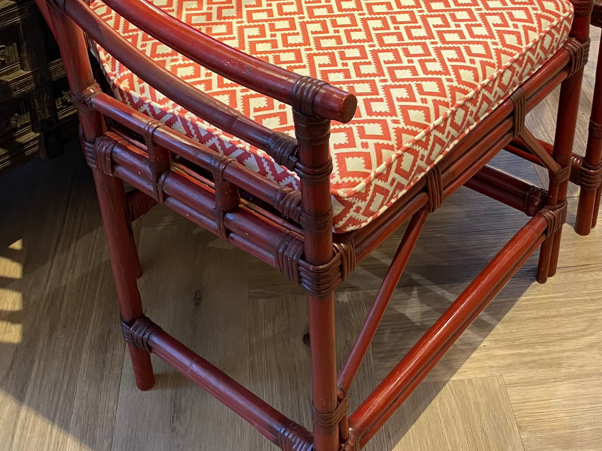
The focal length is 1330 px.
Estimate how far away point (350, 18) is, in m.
1.567
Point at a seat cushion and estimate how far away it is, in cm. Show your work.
Position in the image: (349, 44)
Endpoints: (97, 13), (537, 65)
Size in the image = sqrt((537 - 97)^2 + (65 - 13)^2) = 443 px
True size ≈ 51.6 cm
Depth = focal length * true size / size in the image = 1330 * 51.6 / 443 = 154.9 cm
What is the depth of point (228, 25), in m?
1.560
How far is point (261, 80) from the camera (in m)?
1.266
